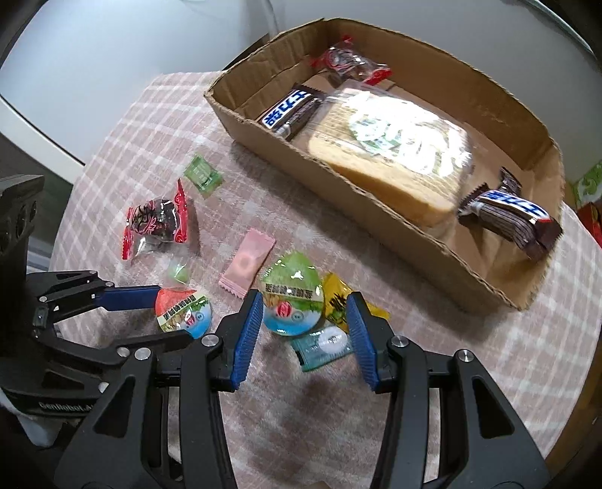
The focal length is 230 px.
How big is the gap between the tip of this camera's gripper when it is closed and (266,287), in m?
0.026

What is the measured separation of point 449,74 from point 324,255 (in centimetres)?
20.0

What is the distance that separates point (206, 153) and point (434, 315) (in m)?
0.238

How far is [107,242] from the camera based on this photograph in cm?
19.3

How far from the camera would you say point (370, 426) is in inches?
4.52

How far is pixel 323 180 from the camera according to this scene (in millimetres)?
123

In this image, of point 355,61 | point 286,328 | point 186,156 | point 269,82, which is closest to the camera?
point 286,328

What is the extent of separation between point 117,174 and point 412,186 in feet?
1.075

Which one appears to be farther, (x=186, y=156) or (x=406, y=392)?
(x=186, y=156)

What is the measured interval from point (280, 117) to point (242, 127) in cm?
4.0

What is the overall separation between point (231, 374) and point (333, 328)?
0.087 m

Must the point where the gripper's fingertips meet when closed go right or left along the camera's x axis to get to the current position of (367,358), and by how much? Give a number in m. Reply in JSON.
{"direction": "right", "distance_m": 0.023}

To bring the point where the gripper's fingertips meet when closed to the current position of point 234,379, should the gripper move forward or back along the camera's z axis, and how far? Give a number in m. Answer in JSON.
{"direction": "back", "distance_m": 0.065}

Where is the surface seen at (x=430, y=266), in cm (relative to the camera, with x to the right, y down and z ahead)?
(7.1, 1.6, 11.3)

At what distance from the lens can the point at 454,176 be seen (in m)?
0.118

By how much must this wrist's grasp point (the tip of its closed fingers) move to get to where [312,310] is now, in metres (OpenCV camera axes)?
(0.005, 0.006, 0.003)

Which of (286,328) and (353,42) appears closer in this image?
(286,328)

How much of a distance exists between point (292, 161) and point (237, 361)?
0.358 feet

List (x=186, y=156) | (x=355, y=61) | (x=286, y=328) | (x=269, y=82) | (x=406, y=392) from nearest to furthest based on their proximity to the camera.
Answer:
(x=406, y=392) → (x=286, y=328) → (x=355, y=61) → (x=269, y=82) → (x=186, y=156)

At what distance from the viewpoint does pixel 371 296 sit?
14.5 centimetres

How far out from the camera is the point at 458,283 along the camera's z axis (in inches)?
3.93

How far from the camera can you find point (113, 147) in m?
0.251

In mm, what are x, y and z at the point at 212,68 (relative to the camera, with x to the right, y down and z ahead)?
(-225, -426, 437)

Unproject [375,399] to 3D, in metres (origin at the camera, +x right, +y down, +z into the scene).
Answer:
(0.049, 0.108, 0.122)

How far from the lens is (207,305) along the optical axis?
15.6 centimetres

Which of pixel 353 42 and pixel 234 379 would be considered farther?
pixel 353 42

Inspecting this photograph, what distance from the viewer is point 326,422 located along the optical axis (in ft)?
0.397
